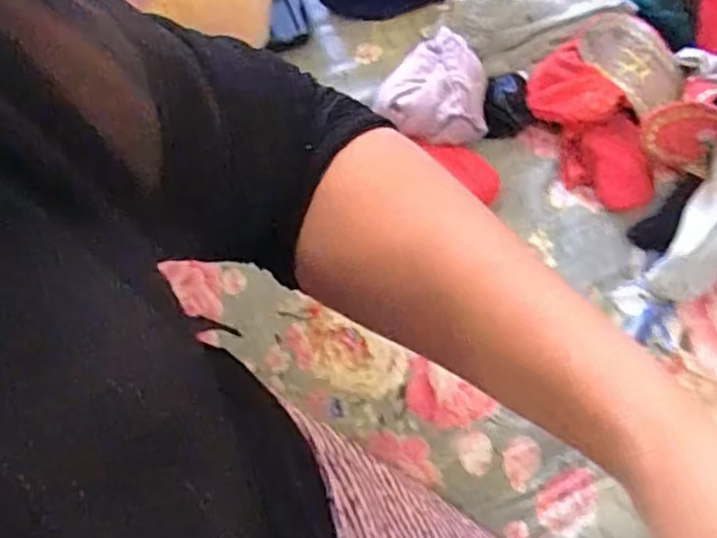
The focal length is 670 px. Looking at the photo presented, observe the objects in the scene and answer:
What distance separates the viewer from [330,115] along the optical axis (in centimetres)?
28.1

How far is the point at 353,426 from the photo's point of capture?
52.5 centimetres

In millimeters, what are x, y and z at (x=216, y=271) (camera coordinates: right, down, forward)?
(-113, 1, 550)

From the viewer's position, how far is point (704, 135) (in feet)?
1.57

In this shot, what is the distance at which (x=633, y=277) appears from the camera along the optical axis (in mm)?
501

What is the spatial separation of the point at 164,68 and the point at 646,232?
1.292 ft

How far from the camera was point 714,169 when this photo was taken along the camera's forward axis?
492 millimetres

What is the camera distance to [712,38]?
51.3cm

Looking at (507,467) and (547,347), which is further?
(507,467)

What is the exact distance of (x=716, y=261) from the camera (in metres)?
0.47

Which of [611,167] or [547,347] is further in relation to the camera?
[611,167]

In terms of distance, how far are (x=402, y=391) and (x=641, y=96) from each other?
11.84 inches

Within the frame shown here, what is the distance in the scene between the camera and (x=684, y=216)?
0.48 meters

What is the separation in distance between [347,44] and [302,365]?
0.29 metres

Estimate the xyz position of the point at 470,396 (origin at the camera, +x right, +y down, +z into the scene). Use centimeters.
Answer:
(8.4, 9.4, 49.8)

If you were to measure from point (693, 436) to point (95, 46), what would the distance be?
0.750ft

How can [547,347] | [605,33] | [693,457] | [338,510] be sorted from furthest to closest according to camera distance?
[605,33] > [338,510] > [547,347] > [693,457]

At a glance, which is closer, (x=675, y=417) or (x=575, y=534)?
(x=675, y=417)

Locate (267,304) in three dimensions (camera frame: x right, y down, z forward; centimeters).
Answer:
(-7.1, 2.8, 54.6)

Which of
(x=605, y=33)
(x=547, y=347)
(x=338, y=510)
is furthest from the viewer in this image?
(x=605, y=33)

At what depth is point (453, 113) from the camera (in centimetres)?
51.3

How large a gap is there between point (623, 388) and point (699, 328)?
30.2cm
